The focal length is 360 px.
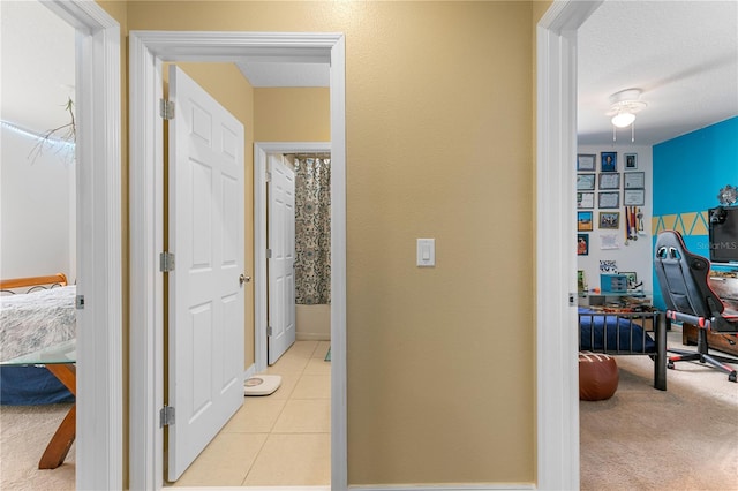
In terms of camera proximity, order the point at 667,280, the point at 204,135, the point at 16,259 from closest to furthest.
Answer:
1. the point at 204,135
2. the point at 667,280
3. the point at 16,259

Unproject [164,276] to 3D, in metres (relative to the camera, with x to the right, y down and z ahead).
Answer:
(-0.97, 0.14, 1.68)

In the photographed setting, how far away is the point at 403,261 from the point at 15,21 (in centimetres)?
280

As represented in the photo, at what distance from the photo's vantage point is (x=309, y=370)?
3.27 meters

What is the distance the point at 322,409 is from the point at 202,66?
2.36 m

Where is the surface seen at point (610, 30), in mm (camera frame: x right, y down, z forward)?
(1653, -1472, 2438)

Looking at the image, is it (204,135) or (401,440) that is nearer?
(401,440)

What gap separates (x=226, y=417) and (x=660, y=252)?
12.9ft

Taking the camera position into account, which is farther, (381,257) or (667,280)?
(667,280)

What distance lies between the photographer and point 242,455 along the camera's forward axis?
1921mm

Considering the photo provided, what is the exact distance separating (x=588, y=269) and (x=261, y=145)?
4.77 meters

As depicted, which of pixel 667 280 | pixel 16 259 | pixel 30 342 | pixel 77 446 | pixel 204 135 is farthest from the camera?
pixel 16 259

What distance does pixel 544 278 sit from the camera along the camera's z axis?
148 centimetres

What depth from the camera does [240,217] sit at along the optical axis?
8.07ft

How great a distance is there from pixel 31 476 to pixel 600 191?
6371 mm

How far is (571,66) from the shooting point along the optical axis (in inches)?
56.7

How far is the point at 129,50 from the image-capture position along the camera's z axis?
1.53 m

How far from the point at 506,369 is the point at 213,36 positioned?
193 cm

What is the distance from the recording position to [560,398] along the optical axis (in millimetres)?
1447

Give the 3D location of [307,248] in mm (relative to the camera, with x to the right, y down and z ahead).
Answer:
(-781, 37, 4512)

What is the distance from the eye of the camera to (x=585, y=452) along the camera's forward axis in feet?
6.59

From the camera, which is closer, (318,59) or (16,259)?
(318,59)

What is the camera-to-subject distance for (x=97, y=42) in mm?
1410
